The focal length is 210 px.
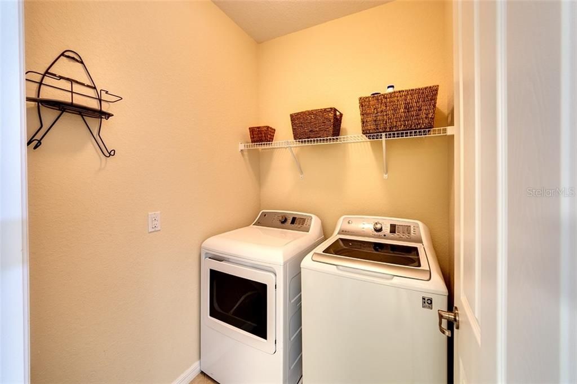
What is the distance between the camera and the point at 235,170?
1946 mm

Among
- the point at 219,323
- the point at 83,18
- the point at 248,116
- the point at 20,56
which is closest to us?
the point at 20,56

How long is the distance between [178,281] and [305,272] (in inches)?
35.0

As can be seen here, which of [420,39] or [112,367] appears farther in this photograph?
[420,39]

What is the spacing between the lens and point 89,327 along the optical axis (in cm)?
106

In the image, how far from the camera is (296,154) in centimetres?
209

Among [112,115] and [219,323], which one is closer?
[112,115]

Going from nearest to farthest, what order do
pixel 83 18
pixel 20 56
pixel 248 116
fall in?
pixel 20 56 → pixel 83 18 → pixel 248 116

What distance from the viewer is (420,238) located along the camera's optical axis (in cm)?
148

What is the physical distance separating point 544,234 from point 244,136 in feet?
6.59

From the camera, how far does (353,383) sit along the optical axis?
1.14 metres

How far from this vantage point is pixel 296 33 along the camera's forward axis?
2070 millimetres

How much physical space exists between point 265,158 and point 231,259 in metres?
1.13

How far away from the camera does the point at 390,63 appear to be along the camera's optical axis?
169 centimetres

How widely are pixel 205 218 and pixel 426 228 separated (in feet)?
5.34

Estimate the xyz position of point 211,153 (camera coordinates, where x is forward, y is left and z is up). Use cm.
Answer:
(170, 61, 30)

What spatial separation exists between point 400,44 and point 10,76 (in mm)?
2092

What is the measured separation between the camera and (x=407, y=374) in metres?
1.03

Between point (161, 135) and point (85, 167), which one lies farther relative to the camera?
point (161, 135)

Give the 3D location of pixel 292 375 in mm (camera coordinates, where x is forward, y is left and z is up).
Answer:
(1387, -27, -1189)

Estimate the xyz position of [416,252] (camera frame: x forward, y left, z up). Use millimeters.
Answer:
(1321, -791, -372)

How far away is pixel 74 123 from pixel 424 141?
2.11m

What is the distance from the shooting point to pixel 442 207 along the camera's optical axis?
61.8 inches
